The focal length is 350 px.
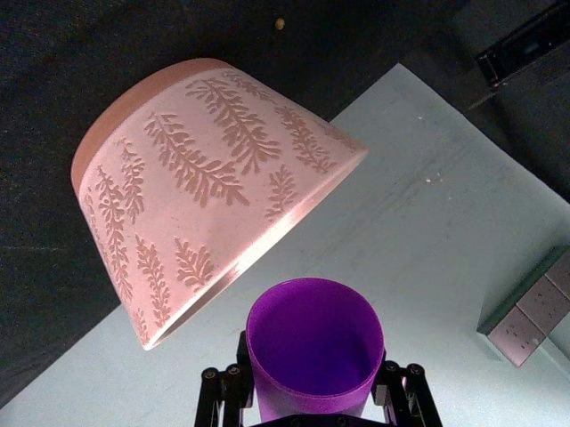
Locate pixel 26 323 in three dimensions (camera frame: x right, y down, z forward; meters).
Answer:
(-0.187, 0.080, 0.252)

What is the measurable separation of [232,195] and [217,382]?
0.074 m

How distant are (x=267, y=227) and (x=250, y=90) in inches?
2.41

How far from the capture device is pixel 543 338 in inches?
27.50

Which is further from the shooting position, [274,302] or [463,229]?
[463,229]

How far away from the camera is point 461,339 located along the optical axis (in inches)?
28.38

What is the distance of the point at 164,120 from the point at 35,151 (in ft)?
0.158

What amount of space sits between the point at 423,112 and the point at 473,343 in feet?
1.657

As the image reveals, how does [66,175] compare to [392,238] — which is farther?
[392,238]

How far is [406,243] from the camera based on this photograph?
0.740m

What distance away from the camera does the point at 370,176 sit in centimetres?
75.4

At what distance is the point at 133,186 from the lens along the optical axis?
4.68 inches

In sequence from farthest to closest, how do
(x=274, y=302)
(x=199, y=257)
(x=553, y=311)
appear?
(x=553, y=311) → (x=274, y=302) → (x=199, y=257)

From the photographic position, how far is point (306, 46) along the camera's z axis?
0.705 ft

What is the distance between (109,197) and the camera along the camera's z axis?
0.409 feet

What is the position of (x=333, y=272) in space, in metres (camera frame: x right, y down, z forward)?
(0.102, 0.122, 0.727)

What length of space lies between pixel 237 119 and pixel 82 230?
5.10 inches

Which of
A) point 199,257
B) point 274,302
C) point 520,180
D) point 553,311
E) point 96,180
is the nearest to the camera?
point 199,257

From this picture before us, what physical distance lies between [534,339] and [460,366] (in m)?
0.156

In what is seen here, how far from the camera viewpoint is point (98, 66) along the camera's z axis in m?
0.113

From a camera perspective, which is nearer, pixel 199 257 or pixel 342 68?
pixel 199 257

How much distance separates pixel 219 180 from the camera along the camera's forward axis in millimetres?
112

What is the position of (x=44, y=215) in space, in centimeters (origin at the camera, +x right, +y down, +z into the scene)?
(-11.0, 0.1, 16.0)
